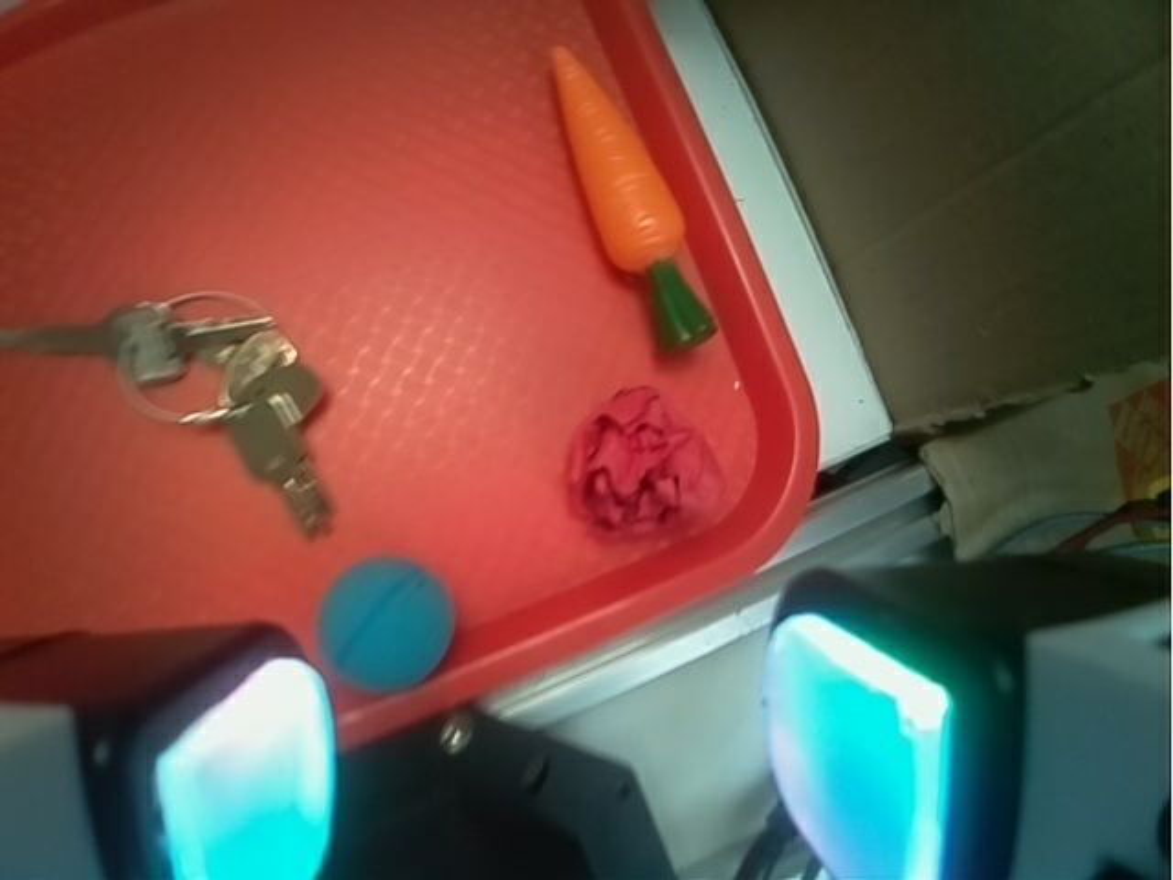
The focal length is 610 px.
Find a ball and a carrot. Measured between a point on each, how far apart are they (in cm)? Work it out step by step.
Ball: pixel (385, 622), depth ~ 17.5 cm
Carrot: pixel (636, 215), depth ~ 21.0 cm
Difference across the image ~ 15.3 cm
Depth difference = 21.0 - 17.5 = 3.5 cm
Total distance = sqrt(difference across the image**2 + depth difference**2) = sqrt(15.3**2 + 3.5**2) = 15.7 cm
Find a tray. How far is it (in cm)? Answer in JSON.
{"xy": [352, 165], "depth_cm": 21.7}
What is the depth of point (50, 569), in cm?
18.8
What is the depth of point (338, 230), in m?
0.214
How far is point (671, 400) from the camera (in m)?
0.225
